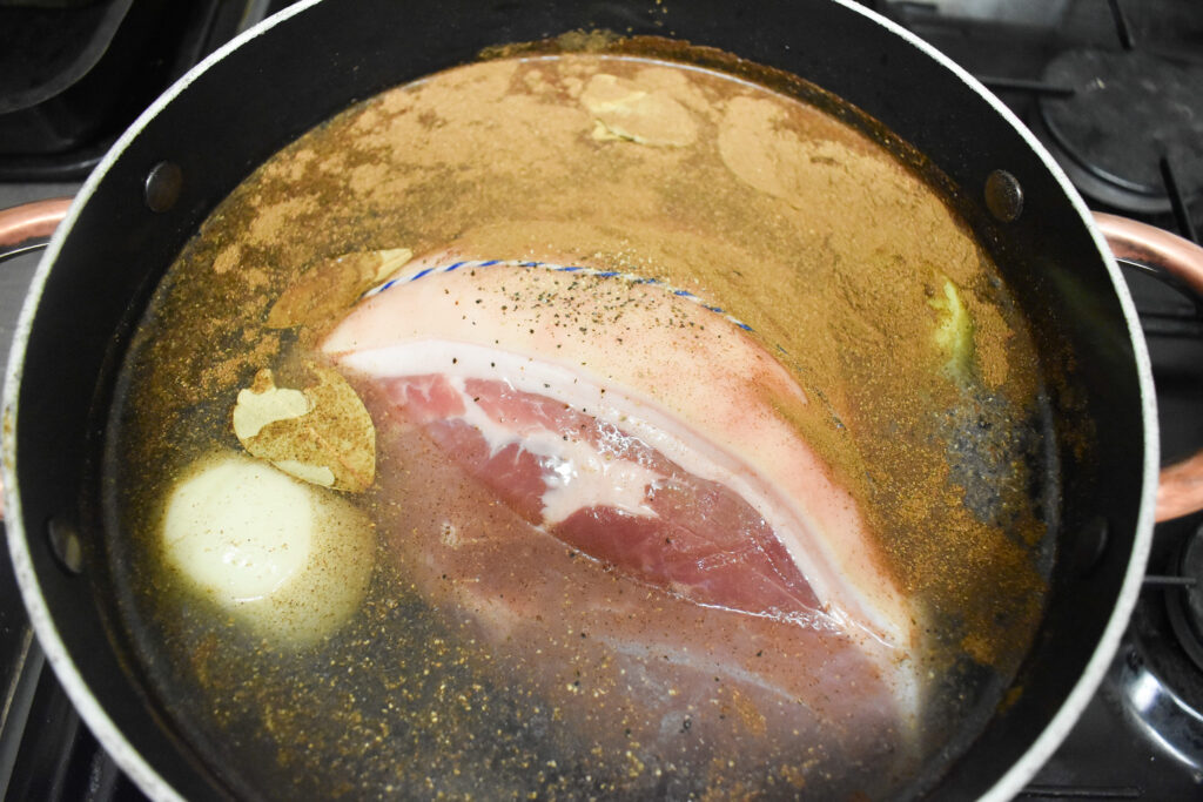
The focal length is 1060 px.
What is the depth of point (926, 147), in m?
0.35
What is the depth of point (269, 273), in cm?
33.4
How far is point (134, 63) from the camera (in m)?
0.38
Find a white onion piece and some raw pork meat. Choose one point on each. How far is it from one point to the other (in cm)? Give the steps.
White onion piece: at (269, 546), depth ≈ 29.6 cm
Raw pork meat: at (627, 504), depth ≈ 30.7 cm
Offset in the image plane ≈ 10.0 cm
Depth offset = 30.7 − 29.6 = 1.1 cm
Total distance = √(offset in the image plane² + depth offset²) = √(10.0² + 1.1²) = 10.1 cm
